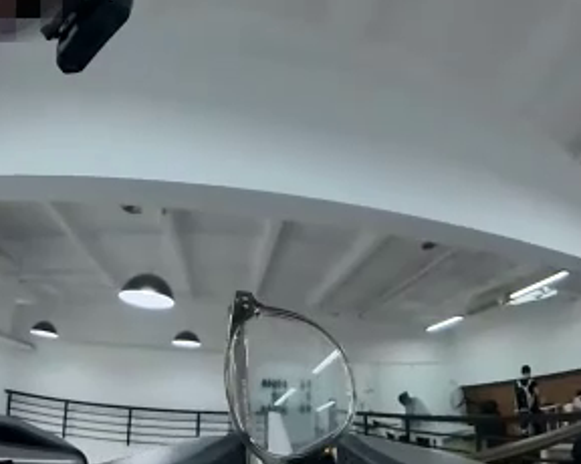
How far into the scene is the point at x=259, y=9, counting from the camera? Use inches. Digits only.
80
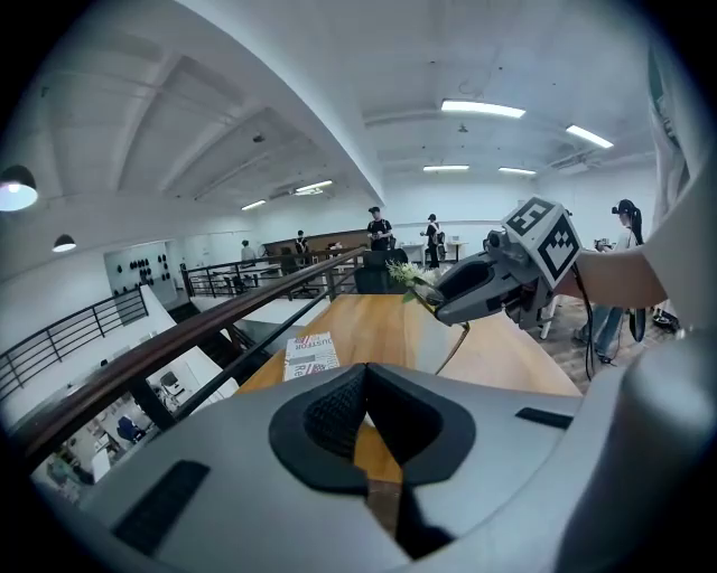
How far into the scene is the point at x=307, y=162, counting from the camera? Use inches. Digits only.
151
